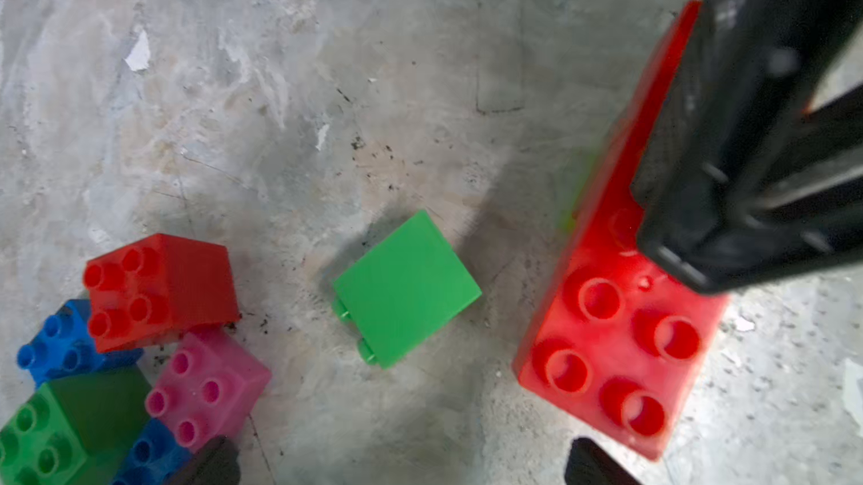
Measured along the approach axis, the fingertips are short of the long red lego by 1 cm.
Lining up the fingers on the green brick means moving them 0 cm right and 2 cm up.
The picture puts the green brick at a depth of 12 cm.
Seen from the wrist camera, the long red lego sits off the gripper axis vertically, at 2 cm up.
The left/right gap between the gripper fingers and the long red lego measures 5 cm right.
